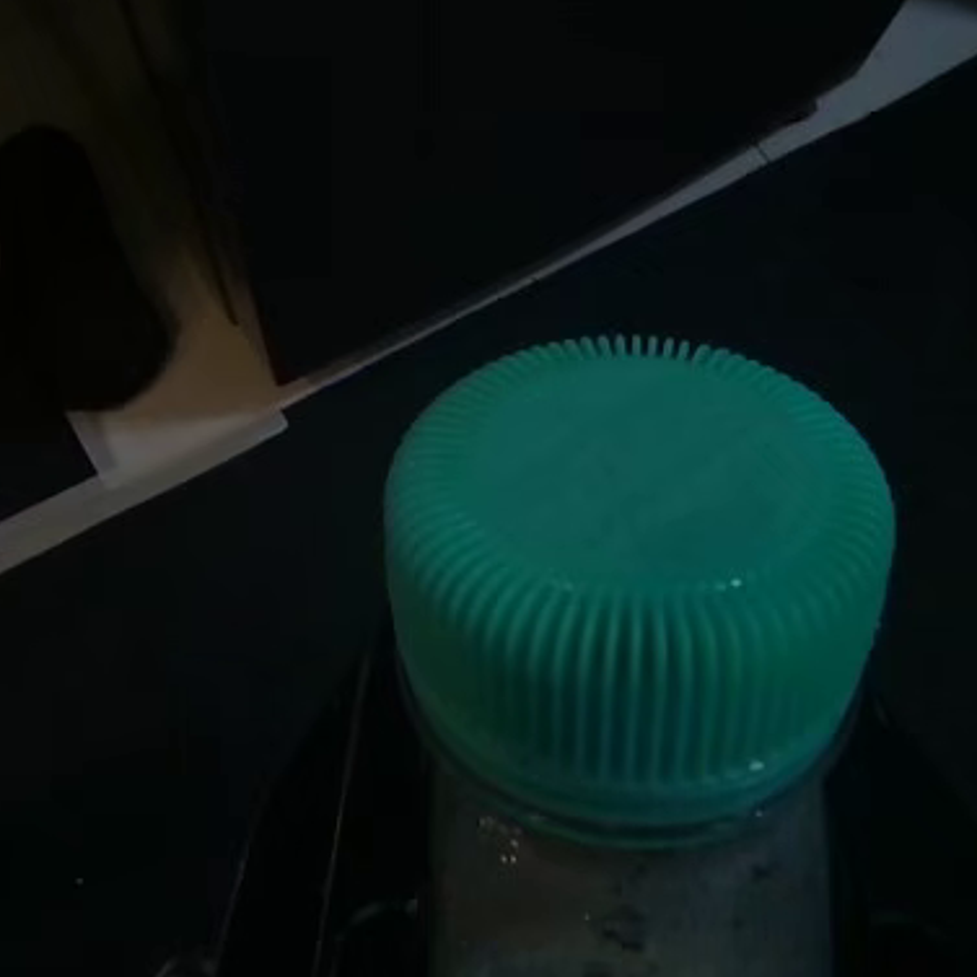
(1) The green ribbed cap — depth?
Options: 1 cm | 3 cm | 2 cm | 6 cm
Solution: 6 cm
(2) The green ribbed cap: how wide?
Options: 3 cm | 1 cm
Solution: 3 cm
